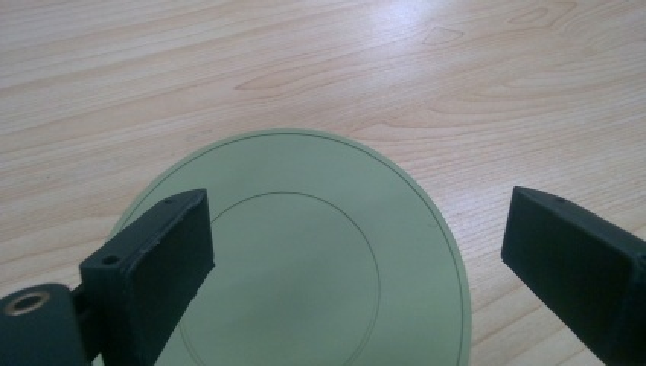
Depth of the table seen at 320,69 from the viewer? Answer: 20.5 cm
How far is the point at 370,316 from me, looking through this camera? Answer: 13.2 cm
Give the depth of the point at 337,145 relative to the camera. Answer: 17.2 cm
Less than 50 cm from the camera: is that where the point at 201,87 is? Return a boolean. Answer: true
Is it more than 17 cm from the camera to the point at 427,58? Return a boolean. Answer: true
